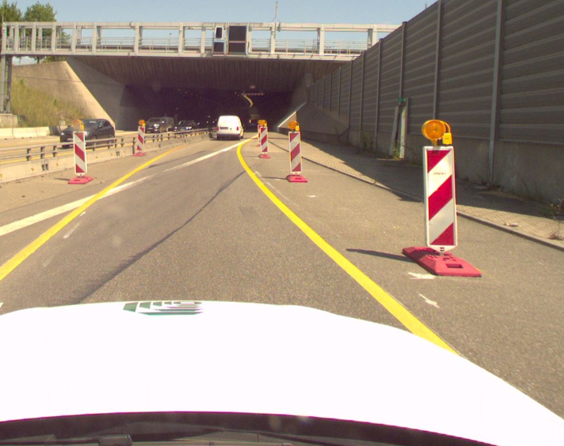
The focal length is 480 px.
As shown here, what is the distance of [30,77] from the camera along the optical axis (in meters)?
47.6

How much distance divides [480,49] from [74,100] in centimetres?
4909

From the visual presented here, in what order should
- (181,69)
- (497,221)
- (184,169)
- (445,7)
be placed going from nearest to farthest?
(497,221) → (184,169) → (445,7) → (181,69)

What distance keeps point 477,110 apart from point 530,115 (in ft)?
8.34

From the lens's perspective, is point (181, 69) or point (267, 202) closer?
point (267, 202)

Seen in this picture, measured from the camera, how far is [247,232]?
22.6ft

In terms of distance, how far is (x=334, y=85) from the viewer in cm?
3869

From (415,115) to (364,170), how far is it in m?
5.62

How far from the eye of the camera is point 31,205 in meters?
7.85

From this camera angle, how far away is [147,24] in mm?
35215

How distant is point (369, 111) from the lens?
26786 millimetres

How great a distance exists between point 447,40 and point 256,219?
10879 millimetres

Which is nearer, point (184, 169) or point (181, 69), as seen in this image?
point (184, 169)

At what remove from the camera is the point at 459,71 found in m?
14.8

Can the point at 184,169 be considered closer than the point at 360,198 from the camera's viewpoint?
No

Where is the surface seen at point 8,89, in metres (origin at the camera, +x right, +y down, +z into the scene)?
(-23.44, -10.74, 36.49)

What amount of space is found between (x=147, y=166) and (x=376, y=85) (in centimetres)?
1416

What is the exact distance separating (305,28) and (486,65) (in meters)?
26.7

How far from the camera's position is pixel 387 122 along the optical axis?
2291 cm

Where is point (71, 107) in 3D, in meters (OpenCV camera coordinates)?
(-23.88, -12.39, 50.51)

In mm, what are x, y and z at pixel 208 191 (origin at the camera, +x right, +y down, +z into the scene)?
(-1614, -627, 10432)

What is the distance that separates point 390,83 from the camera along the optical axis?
22.4 metres

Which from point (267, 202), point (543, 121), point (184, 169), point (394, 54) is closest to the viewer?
point (267, 202)
